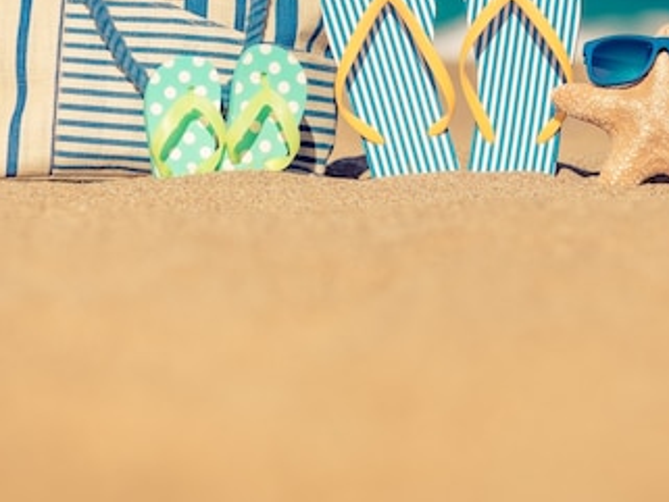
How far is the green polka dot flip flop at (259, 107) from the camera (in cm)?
446.9
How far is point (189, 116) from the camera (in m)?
4.441
